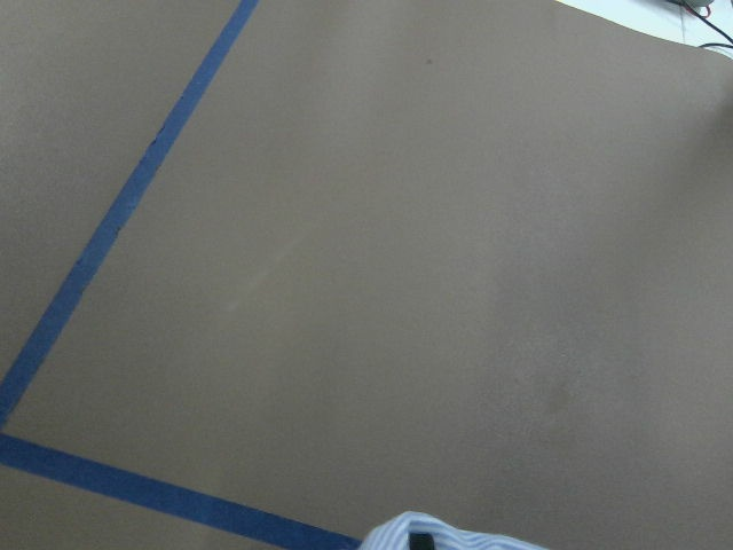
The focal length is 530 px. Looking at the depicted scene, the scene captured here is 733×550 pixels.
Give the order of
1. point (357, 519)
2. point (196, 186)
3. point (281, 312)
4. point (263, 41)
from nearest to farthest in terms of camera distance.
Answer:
point (357, 519) → point (281, 312) → point (196, 186) → point (263, 41)

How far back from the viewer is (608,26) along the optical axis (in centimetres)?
40.8

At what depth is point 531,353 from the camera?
26.0cm

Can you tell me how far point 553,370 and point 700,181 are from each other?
0.188 meters

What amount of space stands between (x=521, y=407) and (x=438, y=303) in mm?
62

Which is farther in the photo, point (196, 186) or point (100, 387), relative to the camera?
point (196, 186)

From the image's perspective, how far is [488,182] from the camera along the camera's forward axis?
1.010 ft

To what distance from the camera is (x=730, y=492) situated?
24.6 centimetres

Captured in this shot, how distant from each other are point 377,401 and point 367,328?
3.4 centimetres

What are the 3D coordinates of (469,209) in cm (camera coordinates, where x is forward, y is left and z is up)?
(29.5, -5.6, 3.8)

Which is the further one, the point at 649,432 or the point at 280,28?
the point at 280,28

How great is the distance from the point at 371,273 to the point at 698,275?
19.3cm

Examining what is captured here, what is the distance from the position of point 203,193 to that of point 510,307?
6.47 inches

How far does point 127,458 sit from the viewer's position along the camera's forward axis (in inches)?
8.00

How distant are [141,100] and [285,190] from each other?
0.094m

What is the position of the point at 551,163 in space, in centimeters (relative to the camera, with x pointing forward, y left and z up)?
(32.6, -11.3, 7.0)

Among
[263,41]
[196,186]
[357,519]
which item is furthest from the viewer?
[263,41]

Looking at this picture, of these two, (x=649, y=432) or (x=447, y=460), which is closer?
(x=447, y=460)

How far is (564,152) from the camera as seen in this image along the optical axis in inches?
13.09

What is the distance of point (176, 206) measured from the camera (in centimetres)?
25.9

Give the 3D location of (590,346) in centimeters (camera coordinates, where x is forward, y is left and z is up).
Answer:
(26.9, -11.2, -3.5)

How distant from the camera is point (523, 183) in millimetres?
313

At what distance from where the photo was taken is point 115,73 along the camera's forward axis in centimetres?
29.0
